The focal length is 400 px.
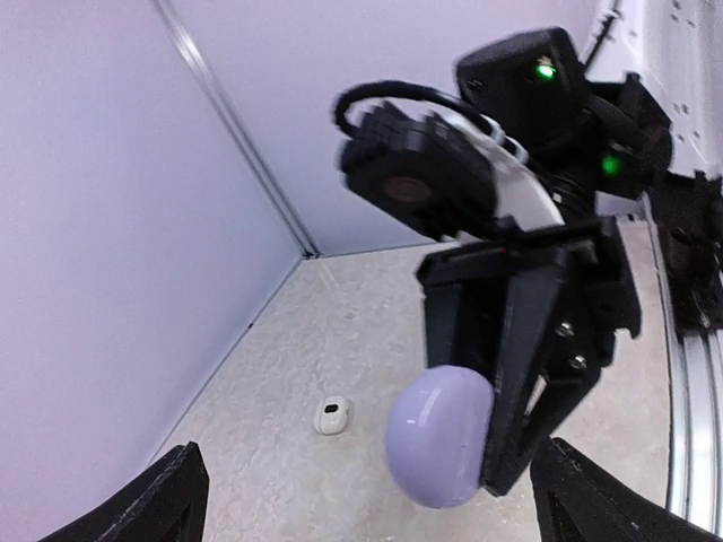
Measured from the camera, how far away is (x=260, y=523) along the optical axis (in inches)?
15.63

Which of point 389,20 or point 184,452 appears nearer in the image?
point 184,452

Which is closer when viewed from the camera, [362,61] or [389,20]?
[389,20]

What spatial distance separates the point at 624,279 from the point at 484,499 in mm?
279

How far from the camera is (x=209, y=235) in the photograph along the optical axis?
2.494 feet

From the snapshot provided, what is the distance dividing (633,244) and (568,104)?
41.1 cm

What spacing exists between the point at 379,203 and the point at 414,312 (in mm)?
465

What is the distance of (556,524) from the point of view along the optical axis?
3.04 inches

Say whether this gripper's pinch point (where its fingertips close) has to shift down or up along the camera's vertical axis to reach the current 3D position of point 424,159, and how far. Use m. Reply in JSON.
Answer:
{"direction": "up", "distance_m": 0.084}

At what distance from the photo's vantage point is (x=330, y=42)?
0.61 m

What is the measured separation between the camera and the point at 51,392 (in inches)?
18.78

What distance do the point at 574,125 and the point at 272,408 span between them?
528mm

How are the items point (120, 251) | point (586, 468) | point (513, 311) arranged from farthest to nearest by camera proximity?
point (120, 251) > point (513, 311) > point (586, 468)

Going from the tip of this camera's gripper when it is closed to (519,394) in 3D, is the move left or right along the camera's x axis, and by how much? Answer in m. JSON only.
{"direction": "right", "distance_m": 0.051}

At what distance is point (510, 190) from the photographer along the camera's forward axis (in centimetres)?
15.1

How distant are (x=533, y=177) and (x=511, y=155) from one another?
1.7 centimetres

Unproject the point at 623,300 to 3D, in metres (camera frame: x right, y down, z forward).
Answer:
(0.106, 0.012, 0.139)

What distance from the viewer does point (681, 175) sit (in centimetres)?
29.8

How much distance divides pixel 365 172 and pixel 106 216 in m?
0.64

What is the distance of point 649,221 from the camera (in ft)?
1.59

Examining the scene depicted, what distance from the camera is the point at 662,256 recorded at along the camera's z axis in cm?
42.7

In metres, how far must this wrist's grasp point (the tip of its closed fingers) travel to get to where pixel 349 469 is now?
0.36

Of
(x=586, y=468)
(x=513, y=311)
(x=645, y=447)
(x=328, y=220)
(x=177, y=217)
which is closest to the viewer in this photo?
(x=586, y=468)

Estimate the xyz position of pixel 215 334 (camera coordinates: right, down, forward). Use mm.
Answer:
(-293, 125, 751)

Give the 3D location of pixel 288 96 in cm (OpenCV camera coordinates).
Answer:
(-14.5, -34.3, 72.3)

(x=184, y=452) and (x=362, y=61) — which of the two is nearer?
(x=184, y=452)

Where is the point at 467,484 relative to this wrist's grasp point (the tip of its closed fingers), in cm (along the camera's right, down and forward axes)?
(3.3, 1.9, 2.1)
